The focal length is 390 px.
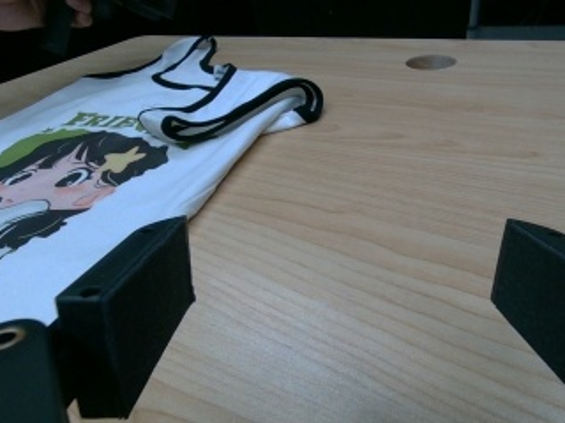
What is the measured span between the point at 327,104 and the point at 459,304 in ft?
0.743

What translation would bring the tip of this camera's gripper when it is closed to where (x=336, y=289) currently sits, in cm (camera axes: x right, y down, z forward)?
(0.8, 2.8, 5.4)

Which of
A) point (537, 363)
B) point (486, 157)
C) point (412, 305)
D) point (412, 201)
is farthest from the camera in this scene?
point (486, 157)

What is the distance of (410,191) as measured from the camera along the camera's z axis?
21.3 cm

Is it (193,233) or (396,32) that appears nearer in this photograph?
(193,233)

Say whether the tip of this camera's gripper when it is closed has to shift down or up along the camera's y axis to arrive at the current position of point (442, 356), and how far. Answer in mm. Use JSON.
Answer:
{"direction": "down", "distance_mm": 45}

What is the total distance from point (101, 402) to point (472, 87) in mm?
343

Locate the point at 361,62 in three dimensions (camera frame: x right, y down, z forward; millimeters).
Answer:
(85, -161, 409)

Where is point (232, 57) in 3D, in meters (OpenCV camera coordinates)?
(-0.065, -0.203, 0.507)

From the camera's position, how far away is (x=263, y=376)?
13.9 centimetres

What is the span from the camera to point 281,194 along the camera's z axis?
231mm

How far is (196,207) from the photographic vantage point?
0.224 metres

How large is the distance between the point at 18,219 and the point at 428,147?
26.3 centimetres

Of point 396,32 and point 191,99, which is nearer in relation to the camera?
point 191,99

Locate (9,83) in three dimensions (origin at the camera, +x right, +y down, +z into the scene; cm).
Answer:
(-37.9, -17.9, 55.7)

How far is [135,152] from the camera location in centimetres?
30.4

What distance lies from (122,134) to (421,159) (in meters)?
0.245

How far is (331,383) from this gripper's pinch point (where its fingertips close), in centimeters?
5.8

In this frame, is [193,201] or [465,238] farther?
[193,201]

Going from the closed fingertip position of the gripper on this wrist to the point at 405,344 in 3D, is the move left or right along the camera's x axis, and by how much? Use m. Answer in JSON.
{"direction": "right", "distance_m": 0.030}

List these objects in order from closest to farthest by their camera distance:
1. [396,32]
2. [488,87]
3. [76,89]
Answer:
[488,87] → [76,89] → [396,32]

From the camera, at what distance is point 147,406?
0.138 m

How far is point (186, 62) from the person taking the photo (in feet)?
1.622

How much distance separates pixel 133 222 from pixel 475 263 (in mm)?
179

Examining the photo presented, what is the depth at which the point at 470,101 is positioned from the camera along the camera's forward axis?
295 millimetres

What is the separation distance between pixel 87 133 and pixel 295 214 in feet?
0.789

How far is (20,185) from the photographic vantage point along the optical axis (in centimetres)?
28.5
